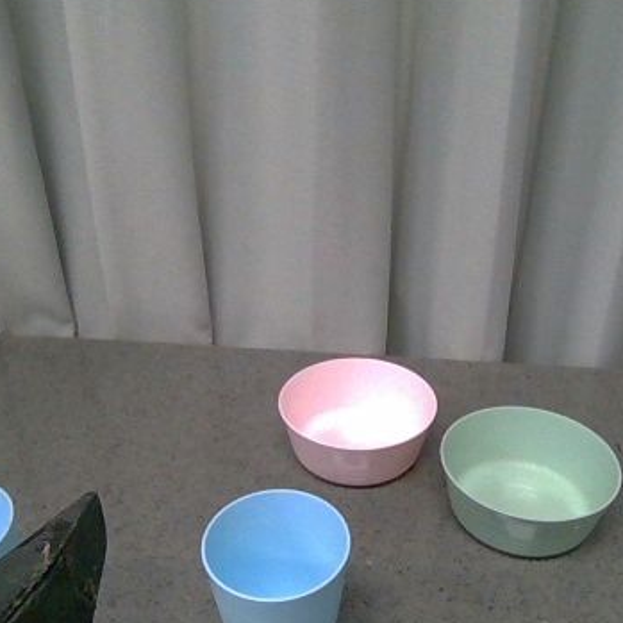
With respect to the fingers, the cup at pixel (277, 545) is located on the left.
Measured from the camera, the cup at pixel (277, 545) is 41.0 cm away.
